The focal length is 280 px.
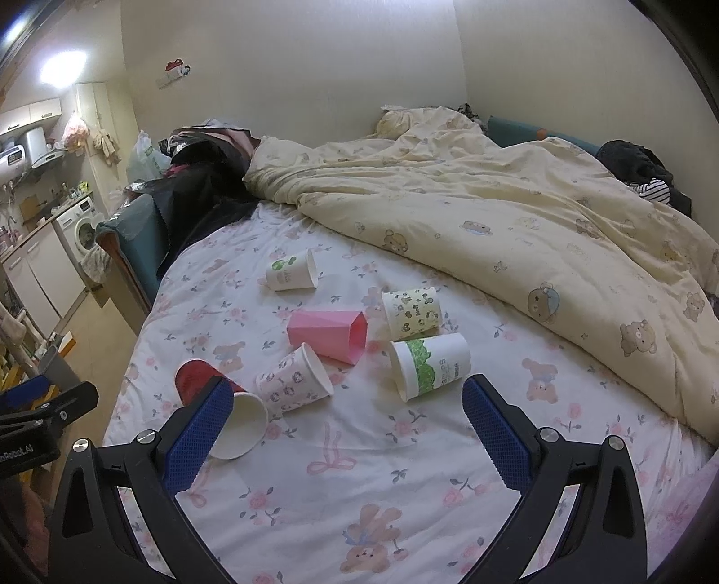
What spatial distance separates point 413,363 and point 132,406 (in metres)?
0.40

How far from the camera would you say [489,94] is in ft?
3.51

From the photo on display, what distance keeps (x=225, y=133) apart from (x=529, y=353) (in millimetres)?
1359

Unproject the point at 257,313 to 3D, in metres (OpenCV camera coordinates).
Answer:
(-0.152, 0.025, 0.445)

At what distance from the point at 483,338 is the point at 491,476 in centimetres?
17.9

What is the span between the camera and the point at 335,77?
1.16 meters

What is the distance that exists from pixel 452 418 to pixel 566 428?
0.14 meters

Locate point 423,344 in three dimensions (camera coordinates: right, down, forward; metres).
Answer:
(0.079, 0.048, 0.281)

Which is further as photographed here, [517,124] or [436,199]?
[517,124]

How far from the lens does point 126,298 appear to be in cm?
72.6

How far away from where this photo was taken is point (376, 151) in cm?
101.8

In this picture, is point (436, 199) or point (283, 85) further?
point (283, 85)

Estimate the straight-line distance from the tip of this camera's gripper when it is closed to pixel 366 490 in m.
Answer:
0.18

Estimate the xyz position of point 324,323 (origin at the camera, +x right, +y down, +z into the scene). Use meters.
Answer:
(-0.030, 0.031, 0.338)

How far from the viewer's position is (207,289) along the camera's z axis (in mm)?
504

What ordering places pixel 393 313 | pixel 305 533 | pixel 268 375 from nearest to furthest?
pixel 305 533
pixel 268 375
pixel 393 313

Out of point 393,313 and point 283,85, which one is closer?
point 393,313

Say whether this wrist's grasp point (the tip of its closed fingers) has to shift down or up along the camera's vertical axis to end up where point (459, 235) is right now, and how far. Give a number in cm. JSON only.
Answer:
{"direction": "up", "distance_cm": 13.6}

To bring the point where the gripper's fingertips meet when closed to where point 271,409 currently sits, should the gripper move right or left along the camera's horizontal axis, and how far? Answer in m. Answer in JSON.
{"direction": "left", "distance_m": 0.086}

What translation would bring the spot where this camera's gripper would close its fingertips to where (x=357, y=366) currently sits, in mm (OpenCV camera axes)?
(10, 50, 215)

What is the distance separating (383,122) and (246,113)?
0.77 meters

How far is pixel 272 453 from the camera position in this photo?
0.855 ft

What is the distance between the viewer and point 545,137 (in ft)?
2.51

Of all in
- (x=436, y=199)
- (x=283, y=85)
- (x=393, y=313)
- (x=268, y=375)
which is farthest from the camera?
(x=283, y=85)

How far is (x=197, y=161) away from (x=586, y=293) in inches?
50.39

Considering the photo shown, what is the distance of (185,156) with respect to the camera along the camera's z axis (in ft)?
2.95

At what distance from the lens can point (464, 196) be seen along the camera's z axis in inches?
22.62
